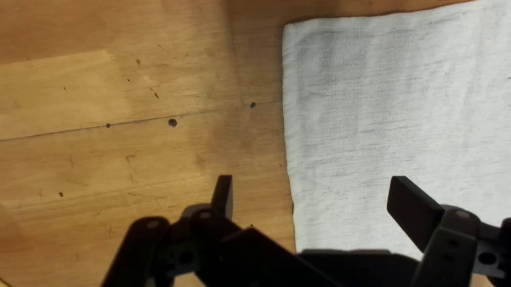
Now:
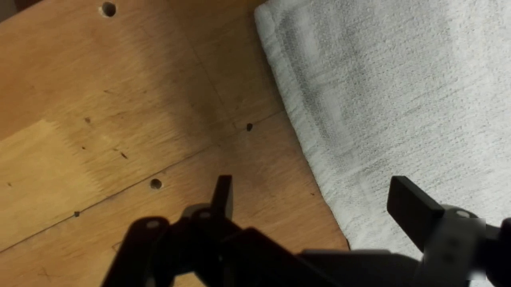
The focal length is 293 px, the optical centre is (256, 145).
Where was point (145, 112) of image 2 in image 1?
[182, 70]
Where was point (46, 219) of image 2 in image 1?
[84, 122]
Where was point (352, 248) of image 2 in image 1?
[295, 210]
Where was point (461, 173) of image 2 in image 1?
[385, 183]
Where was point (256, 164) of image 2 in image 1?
[248, 132]
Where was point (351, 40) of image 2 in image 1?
[344, 69]
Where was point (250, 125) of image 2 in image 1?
[253, 104]
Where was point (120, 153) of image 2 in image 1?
[154, 93]
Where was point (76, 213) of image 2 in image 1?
[108, 125]
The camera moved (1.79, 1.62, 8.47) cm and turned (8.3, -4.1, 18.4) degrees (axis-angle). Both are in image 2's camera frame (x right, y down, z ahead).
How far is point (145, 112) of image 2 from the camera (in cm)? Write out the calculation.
Same point in image 1: (182, 70)
Lens distortion: small
Corrected for the turn = (182, 70) rotated by (-8.3, 4.1, -18.4) degrees = (192, 137)
Shift in x = 192 - 145 = 47 px
Pixels from centre = 192 - 256 = -64 px
Depth = (focal length · move right - pixels from centre · move ahead) / shift = (293 · 1.79 - (-64) · 8.47) / 47 = (524.47 - (-542.08)) / 47 = 1066.55 / 47 = 22.7 cm
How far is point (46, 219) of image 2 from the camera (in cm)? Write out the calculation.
Same point in image 1: (84, 122)
Lens distortion: small
Corrected for the turn = (84, 122) rotated by (-8.3, 4.1, -18.4) degrees = (117, 215)
Shift in x = 117 - 46 = 71 px
Pixels from centre = 117 - 256 = -139 px
Depth = (focal length · move right - pixels from centre · move ahead) / shift = (293 · 1.79 - (-139) · 8.47) / 71 = (524.47 - (-1177.33)) / 71 = 1701.8 / 71 = 24.0 cm
